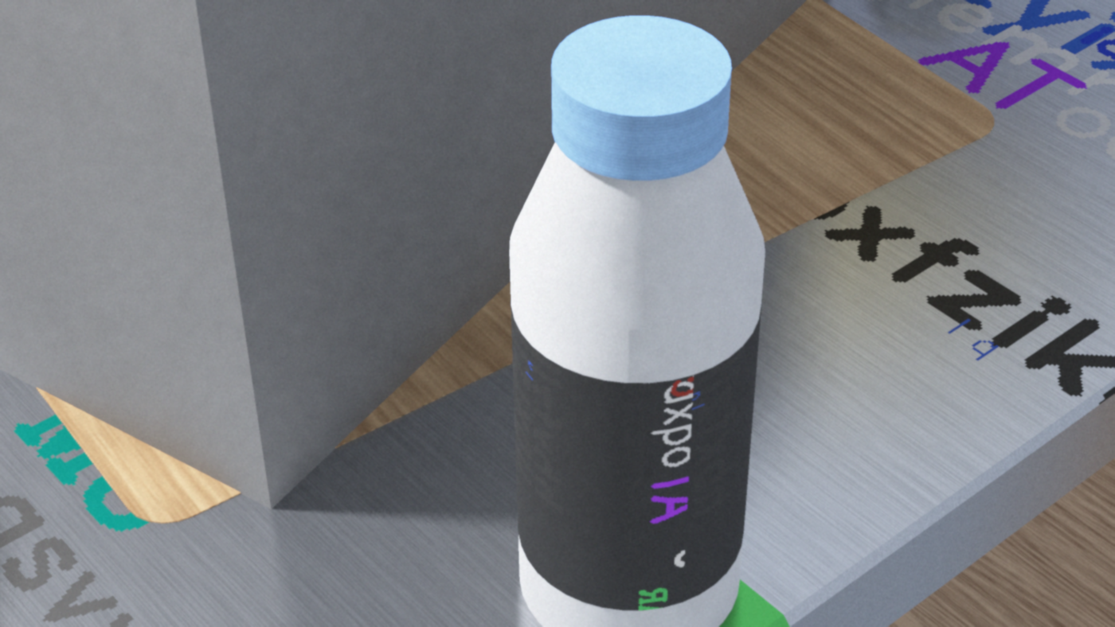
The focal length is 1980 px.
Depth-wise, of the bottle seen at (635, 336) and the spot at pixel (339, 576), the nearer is the bottle seen at (635, 336).
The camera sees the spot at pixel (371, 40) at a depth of 40cm.
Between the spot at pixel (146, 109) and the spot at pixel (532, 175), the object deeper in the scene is the spot at pixel (532, 175).
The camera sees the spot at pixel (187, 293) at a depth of 40cm.
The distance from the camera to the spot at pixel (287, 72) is 38cm.
